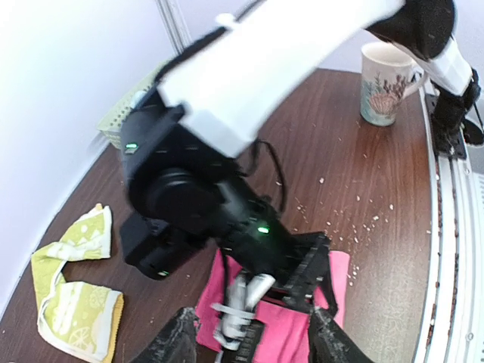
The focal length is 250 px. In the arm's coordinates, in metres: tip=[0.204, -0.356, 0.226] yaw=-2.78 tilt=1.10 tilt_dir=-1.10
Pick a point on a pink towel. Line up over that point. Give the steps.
Pink towel: at (284, 343)
Where the gripper would land: (287, 345)
Error right in the image ≈ -0.003 m
Error up in the image ≈ 0.002 m
Image right, in the arm's axes = (cos(yaw), sin(yaw)) = (cos(-2.78), sin(-2.78)) = (-0.935, -0.354)
Image up, in the arm's axes = (-sin(yaw), cos(yaw)) = (0.354, -0.935)
Move = error right * image right + error up * image up = -0.003 * (-0.935, -0.354) + 0.002 * (0.354, -0.935) = (0.004, -0.001) m
Goal = tip + move = (0.204, -0.356) + (0.004, -0.001) = (0.208, -0.357) m
Length of the move = sqrt(0.004^2 + (-0.001)^2) = 0.004 m
Lined up before moving (within 0.02 m)? 0.004 < 0.02, so yes
